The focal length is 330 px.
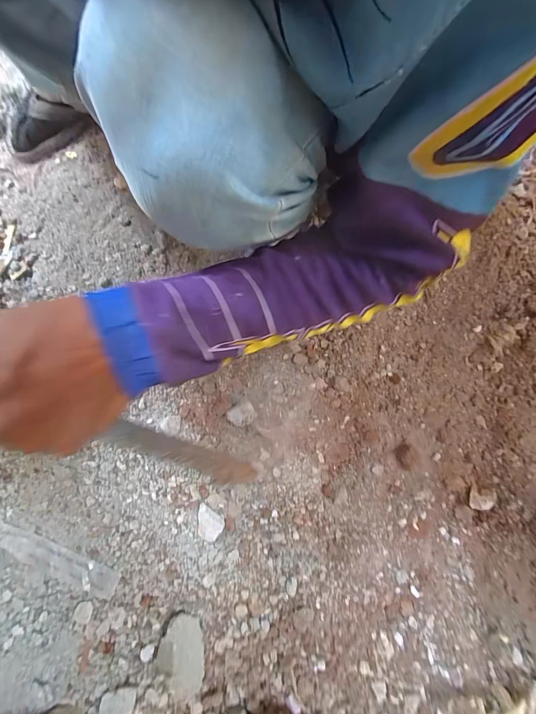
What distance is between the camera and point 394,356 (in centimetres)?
54.6

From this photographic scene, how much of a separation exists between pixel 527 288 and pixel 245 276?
0.496 metres

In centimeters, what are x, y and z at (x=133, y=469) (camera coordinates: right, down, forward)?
(-19.8, 16.6, 49.0)

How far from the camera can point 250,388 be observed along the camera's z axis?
21.03 inches

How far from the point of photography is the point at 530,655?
1.524ft

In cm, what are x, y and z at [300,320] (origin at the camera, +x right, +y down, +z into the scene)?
(2.4, -2.7, 24.7)

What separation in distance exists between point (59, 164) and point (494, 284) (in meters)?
0.770

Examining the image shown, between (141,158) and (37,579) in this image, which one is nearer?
(141,158)

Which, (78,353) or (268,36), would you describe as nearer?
(268,36)

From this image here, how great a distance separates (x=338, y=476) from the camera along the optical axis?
0.503m

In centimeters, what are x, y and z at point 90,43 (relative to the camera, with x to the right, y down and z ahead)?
(-7.6, -13.4, 14.3)

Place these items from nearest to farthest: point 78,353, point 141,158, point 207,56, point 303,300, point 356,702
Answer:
point 207,56, point 141,158, point 78,353, point 303,300, point 356,702

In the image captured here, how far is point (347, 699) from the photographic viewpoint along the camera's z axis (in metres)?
0.419

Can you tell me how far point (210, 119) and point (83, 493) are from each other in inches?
20.82

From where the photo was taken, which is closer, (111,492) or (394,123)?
(394,123)

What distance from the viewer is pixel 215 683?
0.461 meters

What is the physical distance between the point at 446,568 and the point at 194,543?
1.304 ft

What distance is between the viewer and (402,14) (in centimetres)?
10.5

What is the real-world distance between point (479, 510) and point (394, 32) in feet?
2.291

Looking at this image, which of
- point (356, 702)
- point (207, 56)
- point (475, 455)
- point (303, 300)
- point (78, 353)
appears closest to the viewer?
point (207, 56)

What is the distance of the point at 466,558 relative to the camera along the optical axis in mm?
551

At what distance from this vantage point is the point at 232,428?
0.536m

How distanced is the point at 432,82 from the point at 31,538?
2.184 ft
